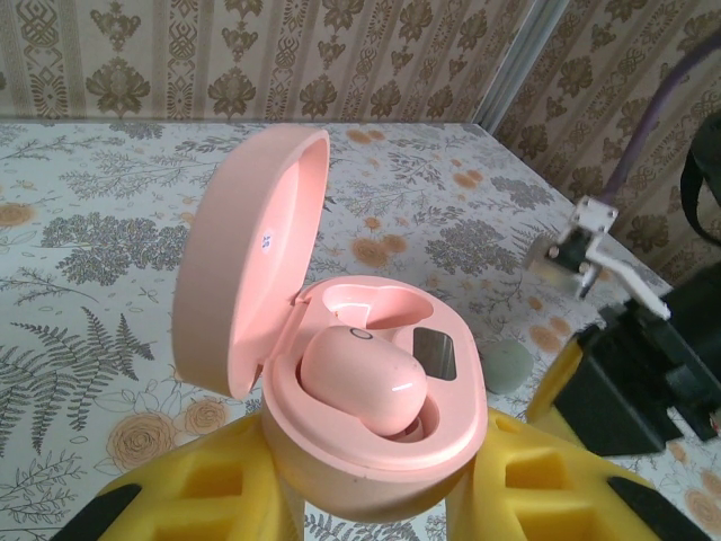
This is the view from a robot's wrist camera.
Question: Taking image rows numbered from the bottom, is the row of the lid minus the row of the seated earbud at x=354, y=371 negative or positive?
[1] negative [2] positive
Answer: 2

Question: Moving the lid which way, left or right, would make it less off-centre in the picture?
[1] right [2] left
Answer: 1

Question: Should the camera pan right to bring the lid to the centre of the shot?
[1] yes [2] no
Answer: 2

